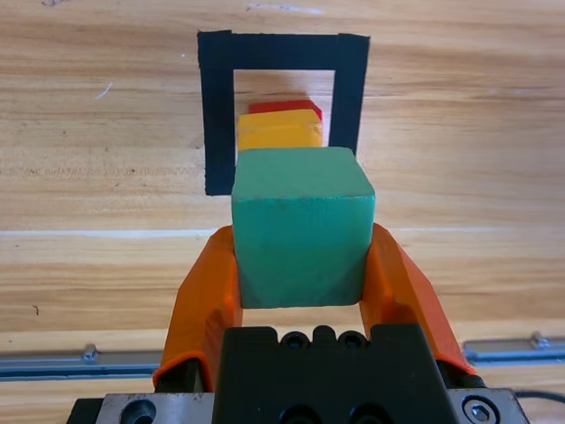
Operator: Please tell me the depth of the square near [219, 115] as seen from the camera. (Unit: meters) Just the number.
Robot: 0.244
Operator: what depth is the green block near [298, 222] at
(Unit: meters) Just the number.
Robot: 0.105
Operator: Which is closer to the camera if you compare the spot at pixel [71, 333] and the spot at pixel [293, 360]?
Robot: spot at pixel [293, 360]
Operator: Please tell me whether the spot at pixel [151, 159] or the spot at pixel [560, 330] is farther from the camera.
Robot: spot at pixel [560, 330]
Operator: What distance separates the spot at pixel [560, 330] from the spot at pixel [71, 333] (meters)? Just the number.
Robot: 0.425
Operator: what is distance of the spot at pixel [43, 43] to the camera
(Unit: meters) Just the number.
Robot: 0.218
